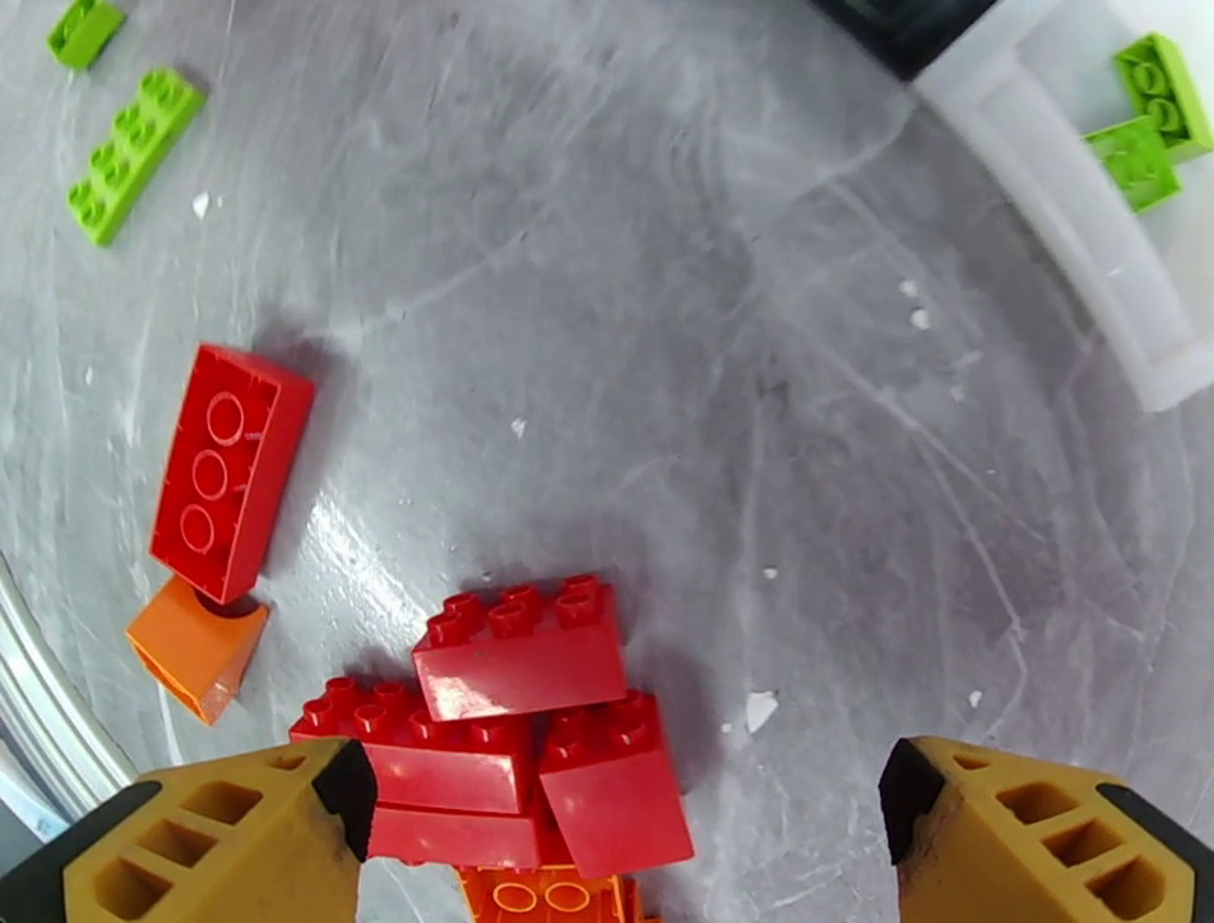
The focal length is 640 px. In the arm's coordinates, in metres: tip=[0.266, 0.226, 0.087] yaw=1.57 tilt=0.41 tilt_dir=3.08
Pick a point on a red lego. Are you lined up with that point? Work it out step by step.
Red lego: at (609, 781)
Going straight down, the gripper lands at: (628, 666)
Gap right in the picture ≈ -0.005 m
Gap up in the picture ≈ -0.031 m
Picture right, in the arm's axes = (cos(yaw), sin(yaw)) = (cos(1.57), sin(1.57)) = (0.001, 1.000)
Picture up, in the arm's axes = (-sin(yaw), cos(yaw)) = (-1.000, 0.001)
Move = gap right × picture right + gap up × picture up = -0.005 × (0.001, 1.000) + (-0.031) × (-1.000, 0.001) = (0.031, -0.005) m
Goal = tip + move = (0.266, 0.226) + (0.031, -0.005) = (0.297, 0.221) m
Length of the move = √(0.031² + (-0.005)²) = 0.031 m
Lined up (within 0.02 m)? 0.031 ≥ 0.02, so no
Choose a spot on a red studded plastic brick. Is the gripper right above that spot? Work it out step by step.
Red studded plastic brick: at (246, 409)
Going straight down, the gripper lands at: (628, 666)
Gap right in the picture ≈ -0.096 m
Gap up in the picture ≈ 0.060 m
Picture right, in the arm's axes = (cos(yaw), sin(yaw)) = (cos(1.57), sin(1.57)) = (0.001, 1.000)
Picture up, in the arm's axes = (-sin(yaw), cos(yaw)) = (-1.000, 0.001)
Move = gap right × picture right + gap up × picture up = -0.096 × (0.001, 1.000) + 0.060 × (-1.000, 0.001) = (-0.060, -0.096) m
Goal = tip + move = (0.266, 0.226) + (-0.060, -0.096) = (0.206, 0.130) m
Length of the move = √((-0.060)² + (-0.096)²) = 0.113 m
Lined up (within 0.02 m)? 0.113 ≥ 0.02, so no
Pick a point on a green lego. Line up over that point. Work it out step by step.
Green lego: at (166, 103)
Going straight down, the gripper lands at: (628, 666)
Gap right in the picture ≈ -0.154 m
Gap up in the picture ≈ 0.169 m
Picture right, in the arm's axes = (cos(yaw), sin(yaw)) = (cos(1.57), sin(1.57)) = (0.001, 1.000)
Picture up, in the arm's axes = (-sin(yaw), cos(yaw)) = (-1.000, 0.001)
Move = gap right × picture right + gap up × picture up = -0.154 × (0.001, 1.000) + 0.169 × (-1.000, 0.001) = (-0.169, -0.154) m
Goal = tip + move = (0.266, 0.226) + (-0.169, -0.154) = (0.097, 0.072) m
Length of the move = √((-0.169)² + (-0.154)²) = 0.229 m
Lined up before the move (within 0.02 m)? 0.229 ≥ 0.02, so no
